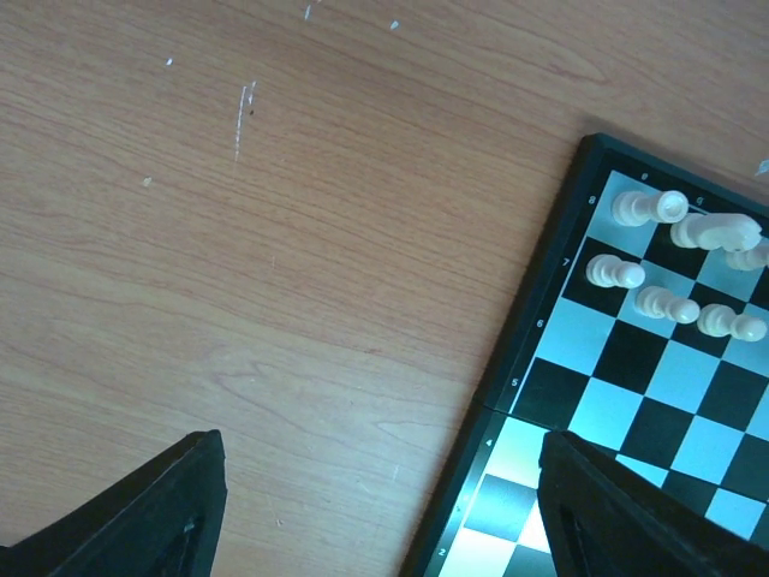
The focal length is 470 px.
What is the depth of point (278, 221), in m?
0.23
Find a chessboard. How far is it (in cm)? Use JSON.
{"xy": [671, 397], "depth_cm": 24.0}
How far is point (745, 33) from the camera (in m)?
0.23
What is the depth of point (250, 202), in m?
0.22
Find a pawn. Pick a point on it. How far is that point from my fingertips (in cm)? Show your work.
Where the fingertips would meet: at (383, 460), depth ≈ 9.5 cm
Pawn: at (607, 271), depth ≈ 21.4 cm
Ahead = object depth − fingertip depth = 21.4 − 9.5 = 11.9 cm
Right of the fingertips ≈ 10.3 cm
Down from the fingertips ≈ -4.3 cm
Distance = √(ahead² + right² + down²) = √(11.9² + 10.3² + (-4.3)²) = 16.3 cm
